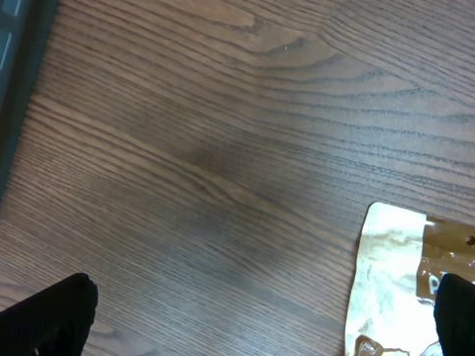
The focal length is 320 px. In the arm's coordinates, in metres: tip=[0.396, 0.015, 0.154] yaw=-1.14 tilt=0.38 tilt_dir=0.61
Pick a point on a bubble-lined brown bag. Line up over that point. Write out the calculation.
Bubble-lined brown bag: at (416, 247)
Going straight down, the gripper lands at: (273, 205)
Error right in the image ≈ 0.112 m
Error up in the image ≈ -0.030 m
Image right, in the arm's axes = (cos(yaw), sin(yaw)) = (cos(-1.14), sin(-1.14)) = (0.418, -0.909)
Image up, in the arm's axes = (-sin(yaw), cos(yaw)) = (0.909, 0.418)
Move = error right × image right + error up × image up = 0.112 × (0.418, -0.909) + (-0.030) × (0.909, 0.418) = (0.020, -0.114) m
Target = tip + move = (0.396, 0.015) + (0.020, -0.114) = (0.416, -0.099) m
Length of the move = √(0.020² + (-0.114)²) = 0.116 m
Lined up to begin with (within 0.02 m)? 0.116 ≥ 0.02, so no
